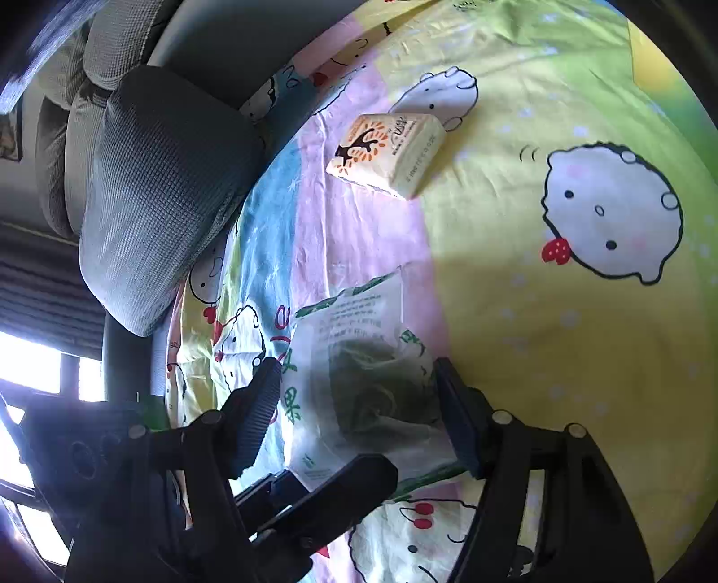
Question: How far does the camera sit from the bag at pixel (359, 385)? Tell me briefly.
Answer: About 99 mm from the camera.

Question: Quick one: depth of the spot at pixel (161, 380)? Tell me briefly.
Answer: 534 mm from the camera.

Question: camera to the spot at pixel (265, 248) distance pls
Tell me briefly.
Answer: It's 260 mm away.

